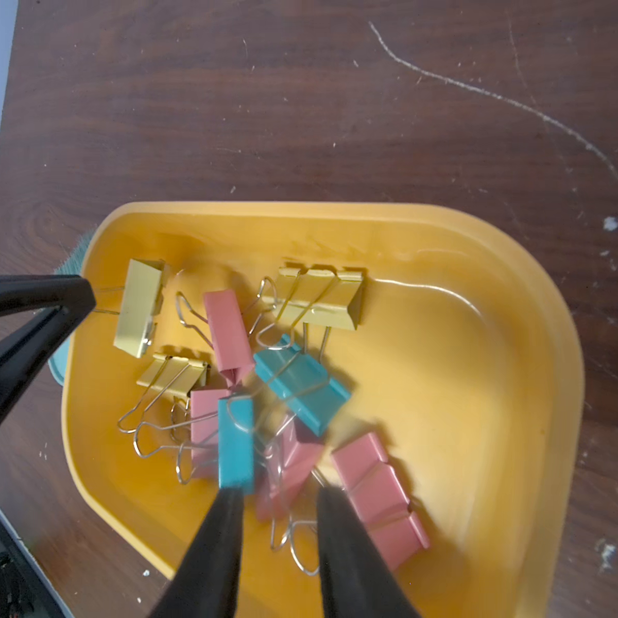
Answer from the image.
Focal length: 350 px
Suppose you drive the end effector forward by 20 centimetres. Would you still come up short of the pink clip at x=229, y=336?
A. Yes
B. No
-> B
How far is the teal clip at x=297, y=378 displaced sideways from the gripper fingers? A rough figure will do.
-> 2 centimetres right
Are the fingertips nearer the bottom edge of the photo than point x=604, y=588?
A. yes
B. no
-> B
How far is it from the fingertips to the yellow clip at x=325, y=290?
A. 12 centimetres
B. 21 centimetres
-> A
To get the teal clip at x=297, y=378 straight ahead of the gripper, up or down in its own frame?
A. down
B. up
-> A
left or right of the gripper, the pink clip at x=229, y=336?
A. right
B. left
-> B
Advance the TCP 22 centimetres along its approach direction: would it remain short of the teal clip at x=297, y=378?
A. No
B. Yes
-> A
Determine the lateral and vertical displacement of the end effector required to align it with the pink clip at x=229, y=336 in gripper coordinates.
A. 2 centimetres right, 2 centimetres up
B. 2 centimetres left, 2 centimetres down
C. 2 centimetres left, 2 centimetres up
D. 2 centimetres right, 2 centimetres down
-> B
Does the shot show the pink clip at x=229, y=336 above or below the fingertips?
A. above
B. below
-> A
